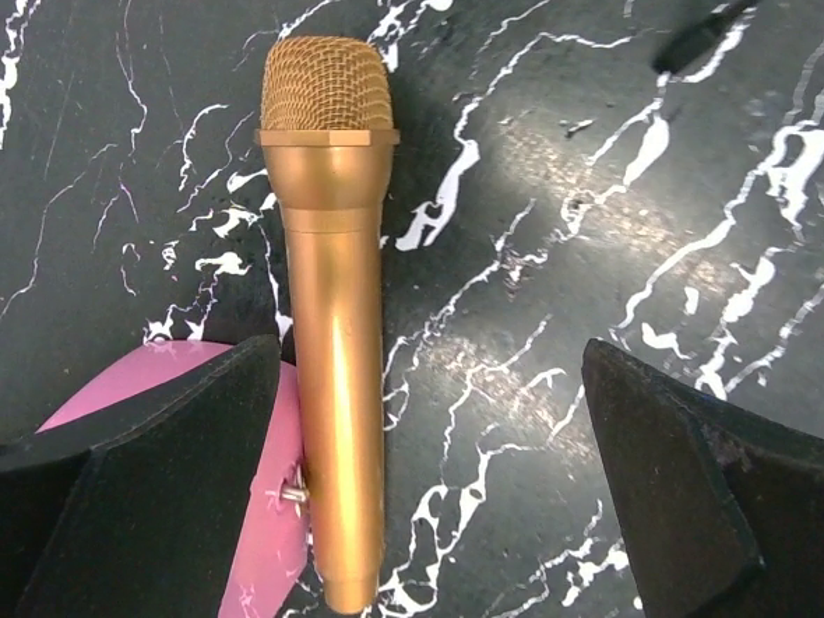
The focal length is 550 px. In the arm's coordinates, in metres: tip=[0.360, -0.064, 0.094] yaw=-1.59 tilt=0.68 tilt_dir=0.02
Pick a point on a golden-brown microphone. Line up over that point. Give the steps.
Golden-brown microphone: pixel (335, 367)
Where the gripper would land: (438, 292)
Gap right in the image ~ -0.037 m
Gap up in the image ~ -0.022 m
Image right, in the arm's axes = (cos(yaw), sin(yaw)) = (cos(-1.59), sin(-1.59)) = (-0.019, -1.000)
Image up, in the arm's axes = (-sin(yaw), cos(yaw)) = (1.000, -0.019)
Move = gap right * image right + gap up * image up = -0.037 * (-0.019, -1.000) + (-0.022) * (1.000, -0.019) = (-0.021, 0.037) m
Goal = tip + move = (0.360, -0.064) + (-0.021, 0.037) = (0.339, -0.027) m
Length of the move = sqrt((-0.021)**2 + 0.037**2) = 0.043 m
Lined up already (within 0.02 m)? 0.043 >= 0.02, so no
